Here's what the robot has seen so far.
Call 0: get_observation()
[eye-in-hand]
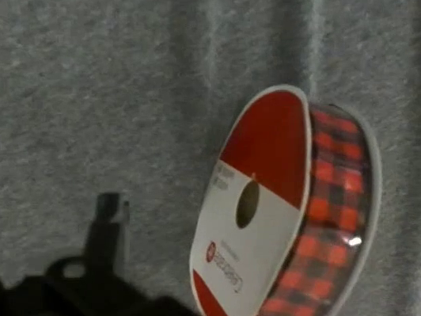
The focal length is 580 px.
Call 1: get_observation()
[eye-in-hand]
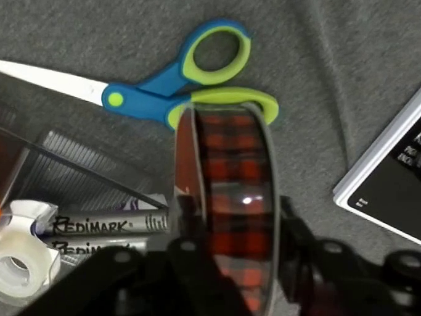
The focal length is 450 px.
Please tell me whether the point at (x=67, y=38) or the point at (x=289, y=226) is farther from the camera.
The point at (x=67, y=38)
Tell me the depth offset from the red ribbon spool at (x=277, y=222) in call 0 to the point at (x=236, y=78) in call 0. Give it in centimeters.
6.8 cm
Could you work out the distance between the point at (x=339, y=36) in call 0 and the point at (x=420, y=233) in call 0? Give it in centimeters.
11.6 cm
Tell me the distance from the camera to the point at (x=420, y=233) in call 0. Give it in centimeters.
31.1 cm
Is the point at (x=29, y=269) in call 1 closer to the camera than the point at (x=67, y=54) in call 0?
No
